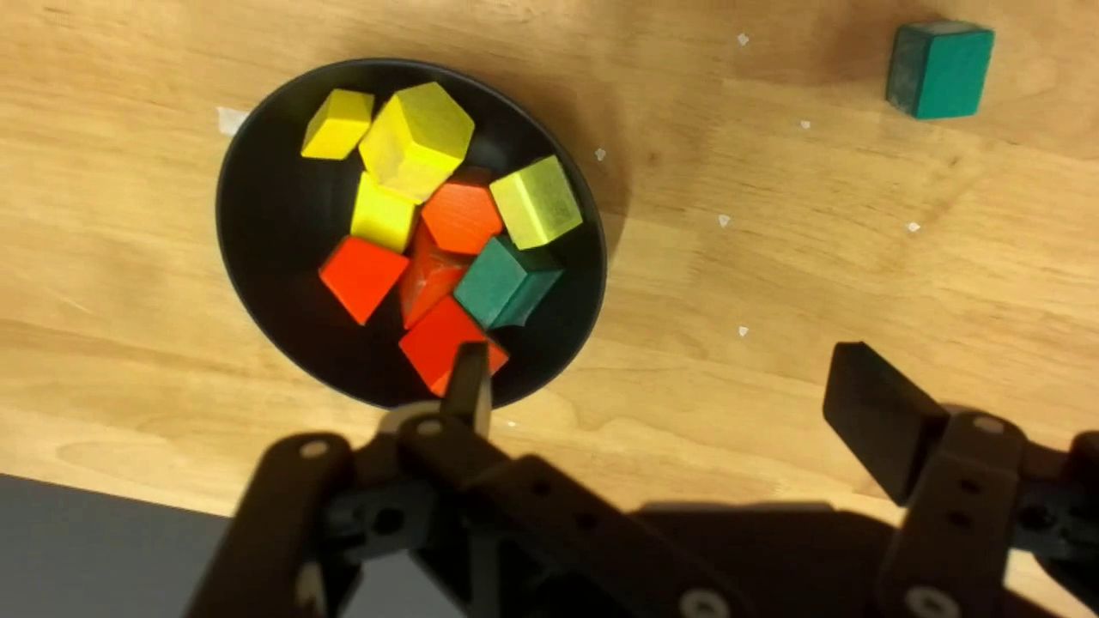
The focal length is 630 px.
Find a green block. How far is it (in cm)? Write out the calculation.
Location: (940, 48)
Edges: (891, 61), (984, 78)
Apparent size = √((984 - 891)² + (78 - 61)²) = 95 px
Real size ≈ 3.7 cm
Distance = focal length · real size / apparent size = 630 · 3.7 / 95 = 24.5 cm
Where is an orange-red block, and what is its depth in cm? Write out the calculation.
Location: (364, 267)
Edges: (333, 252), (387, 294)
Apparent size = √((387 - 333)² + (294 - 252)²) = 68 px
Real size ≈ 3.2 cm
Distance = focal length · real size / apparent size = 630 · 3.2 / 68 = 29.6 cm
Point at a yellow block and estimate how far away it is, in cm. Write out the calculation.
Location: (337, 127)
Edges: (331, 158), (345, 90)
Apparent size = √((345 - 331)² + (158 - 90)²) = 69 px
Real size ≈ 3.1 cm
Distance = focal length · real size / apparent size = 630 · 3.1 / 69 = 28.3 cm
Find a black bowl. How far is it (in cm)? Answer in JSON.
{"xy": [284, 191], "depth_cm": 30.0}
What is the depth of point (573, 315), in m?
0.307
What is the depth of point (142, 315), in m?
0.383
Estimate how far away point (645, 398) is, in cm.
38.9
